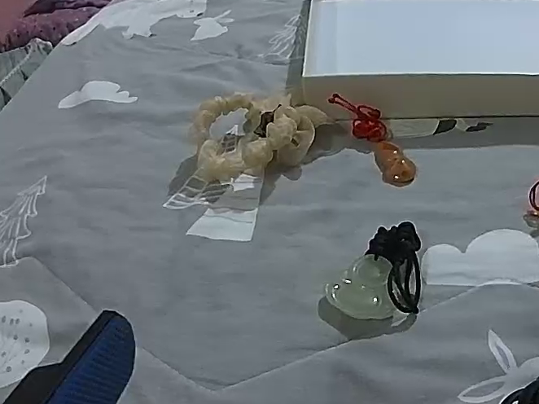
Using the shallow white box at (416, 39) as the origin, is the pale green pendant at (357, 293) up or down along the image's vertical axis? Format: JSON -> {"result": "down"}
The pale green pendant at (357, 293) is fixed. To meet it, should the shallow white box at (416, 39) go farther from the camera or closer to the camera? Reply with one of those two words. Format: JSON -> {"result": "closer"}
Is the width of the pale green pendant at (357, 293) shorter than 43 millimetres? Format: JSON -> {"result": true}
